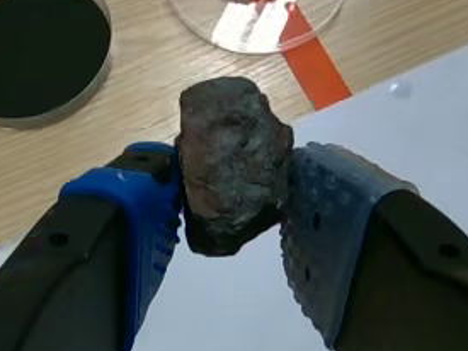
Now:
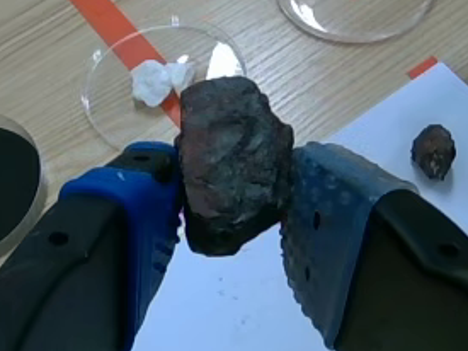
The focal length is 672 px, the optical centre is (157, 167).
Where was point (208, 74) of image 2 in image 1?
out of view
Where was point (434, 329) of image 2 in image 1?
on the gripper
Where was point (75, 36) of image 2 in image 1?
out of view
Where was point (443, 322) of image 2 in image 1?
on the gripper
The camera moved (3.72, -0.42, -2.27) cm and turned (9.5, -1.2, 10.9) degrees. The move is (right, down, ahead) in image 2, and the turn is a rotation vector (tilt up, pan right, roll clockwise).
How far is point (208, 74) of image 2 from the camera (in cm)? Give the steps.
In image 1: out of view, so can't triangulate
Depth ≈ 36.0 cm
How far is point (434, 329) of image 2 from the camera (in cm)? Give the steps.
In image 1: it moves with the camera, so can't triangulate
Depth ≈ 9.7 cm
